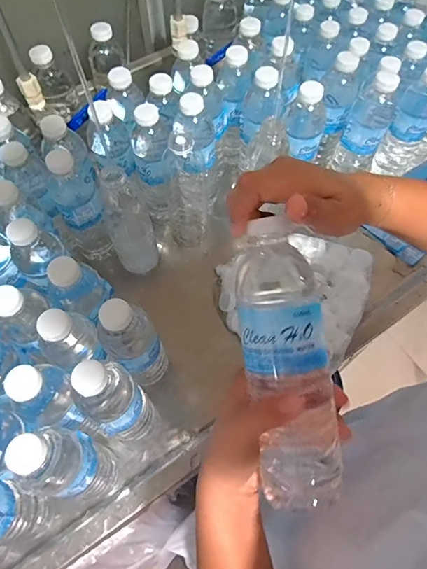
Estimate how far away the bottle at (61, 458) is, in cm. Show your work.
Endpoints: (3, 461), (116, 463)
Real span ≈ 11.7 cm
Apparent span = sqrt((116 - 3)^2 + (463 - 461)^2) = 113 px
Focal length ≈ 390 px
Depth = focal length * real span / apparent span = 390 * 11.7 / 113 = 40.4 cm
